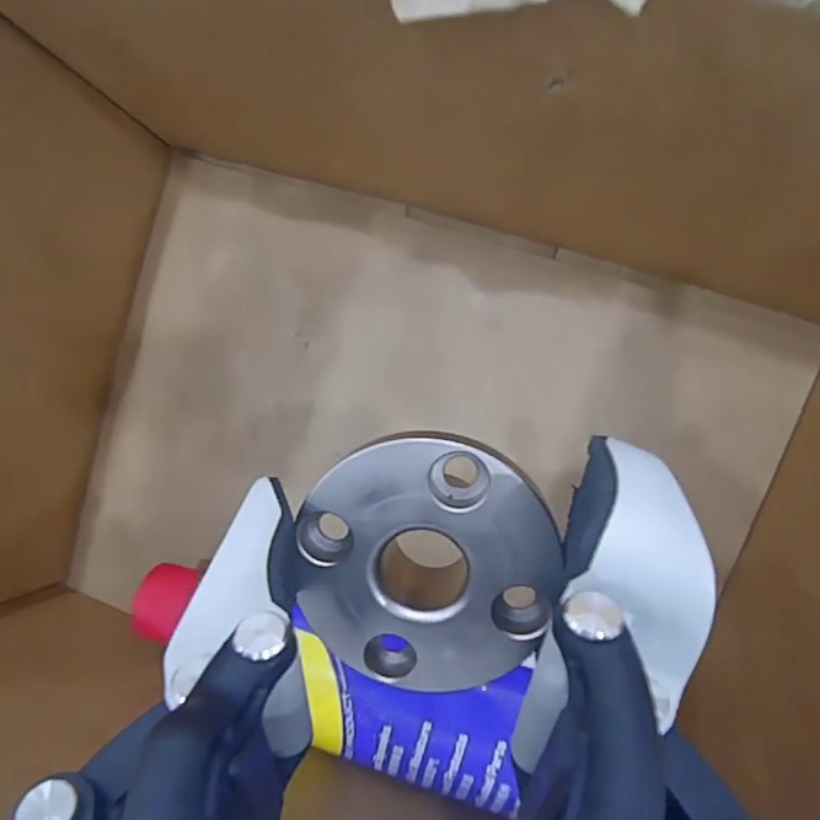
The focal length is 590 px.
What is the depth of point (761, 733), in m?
0.18
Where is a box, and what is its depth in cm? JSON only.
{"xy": [499, 167], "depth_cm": 17.7}
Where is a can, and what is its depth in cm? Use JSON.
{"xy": [427, 750], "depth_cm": 19.6}
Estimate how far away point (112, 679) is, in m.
0.23
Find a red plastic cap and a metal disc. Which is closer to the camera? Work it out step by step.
Red plastic cap: at (161, 604), depth ≈ 22.9 cm
Metal disc: at (483, 557), depth ≈ 11.2 cm
Depths: 11.2 < 22.9
Closer: metal disc
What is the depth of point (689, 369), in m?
0.23
